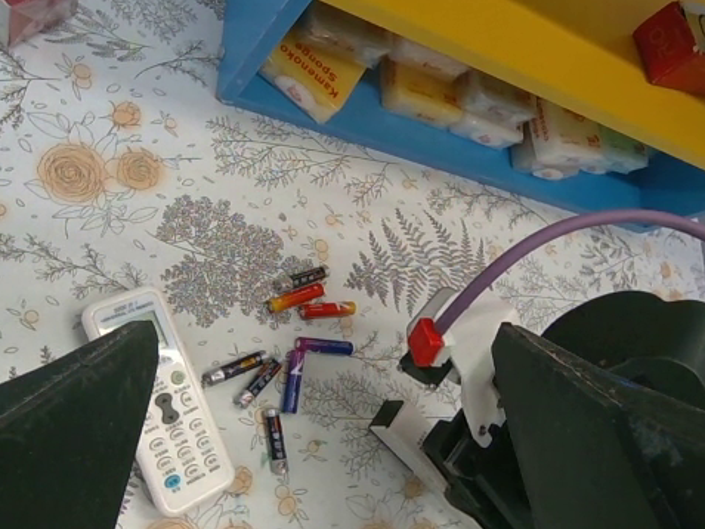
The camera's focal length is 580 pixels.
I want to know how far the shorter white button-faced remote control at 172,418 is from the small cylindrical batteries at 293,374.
3.6 inches
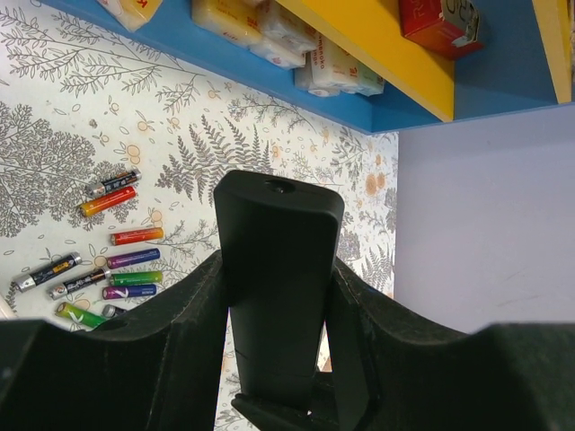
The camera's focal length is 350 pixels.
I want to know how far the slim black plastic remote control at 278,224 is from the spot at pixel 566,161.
26.4 inches
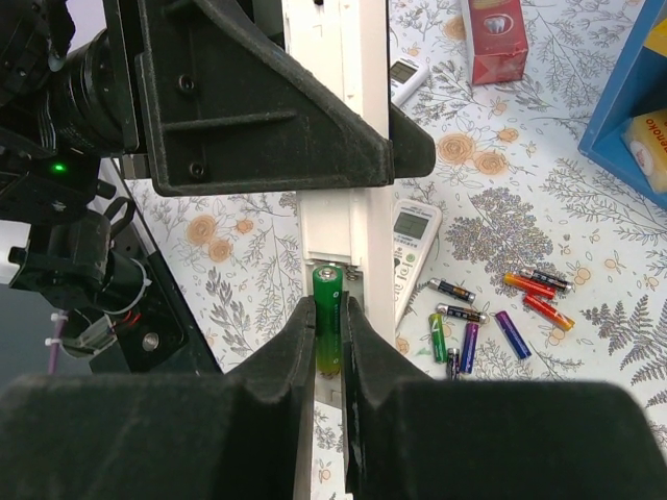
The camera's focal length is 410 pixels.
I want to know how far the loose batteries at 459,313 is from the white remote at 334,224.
10.3 inches
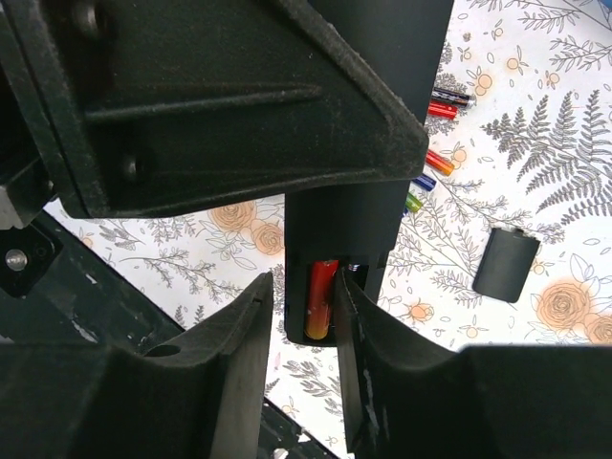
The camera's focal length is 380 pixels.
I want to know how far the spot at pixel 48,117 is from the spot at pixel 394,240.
3.9 inches
